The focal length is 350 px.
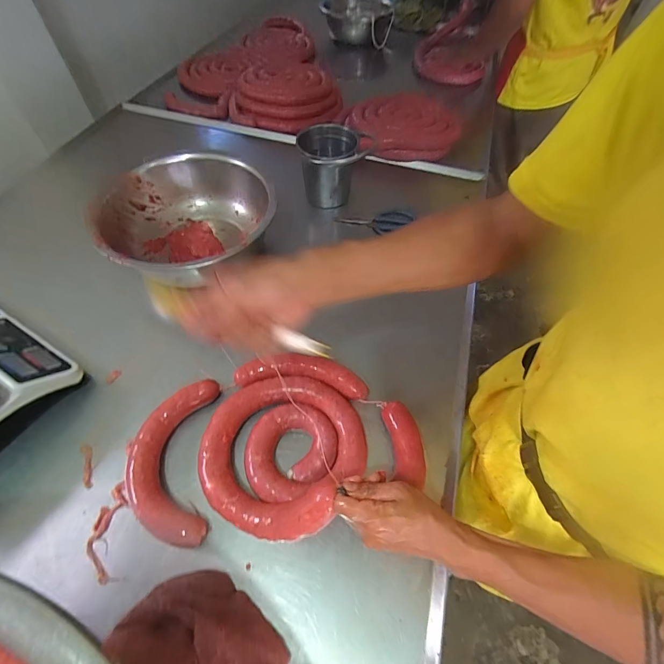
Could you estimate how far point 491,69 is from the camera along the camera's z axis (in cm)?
125.5

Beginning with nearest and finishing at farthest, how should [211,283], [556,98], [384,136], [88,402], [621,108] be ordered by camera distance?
[621,108] → [211,283] → [88,402] → [384,136] → [556,98]

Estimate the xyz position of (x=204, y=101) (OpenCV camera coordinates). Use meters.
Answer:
(-0.389, -0.706, 1.082)

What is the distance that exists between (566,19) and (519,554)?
138.6 cm

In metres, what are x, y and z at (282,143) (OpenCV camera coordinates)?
(-0.139, -0.532, 0.997)

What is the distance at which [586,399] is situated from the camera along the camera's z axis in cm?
27.9

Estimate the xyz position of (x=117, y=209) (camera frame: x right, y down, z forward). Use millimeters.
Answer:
(-412, -236, 680)

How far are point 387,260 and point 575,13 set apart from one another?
3.994 ft

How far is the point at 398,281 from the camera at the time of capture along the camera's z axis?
38.1 centimetres

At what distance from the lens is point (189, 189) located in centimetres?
77.8

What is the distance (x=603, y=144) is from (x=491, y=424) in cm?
34.1

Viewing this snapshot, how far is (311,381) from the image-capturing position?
1.825ft

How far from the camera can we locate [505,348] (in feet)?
5.22

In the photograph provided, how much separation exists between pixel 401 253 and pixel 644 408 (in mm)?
231

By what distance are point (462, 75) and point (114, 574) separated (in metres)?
1.61

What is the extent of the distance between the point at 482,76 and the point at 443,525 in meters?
1.49

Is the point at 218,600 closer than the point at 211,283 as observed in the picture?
No

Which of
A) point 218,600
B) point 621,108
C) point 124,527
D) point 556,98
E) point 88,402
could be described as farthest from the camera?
point 556,98

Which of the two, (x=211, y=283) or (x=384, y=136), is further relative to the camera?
(x=384, y=136)

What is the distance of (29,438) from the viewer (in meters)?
0.52

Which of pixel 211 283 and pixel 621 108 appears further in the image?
pixel 211 283

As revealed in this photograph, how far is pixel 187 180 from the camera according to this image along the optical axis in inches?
30.14

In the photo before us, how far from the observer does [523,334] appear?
1589mm
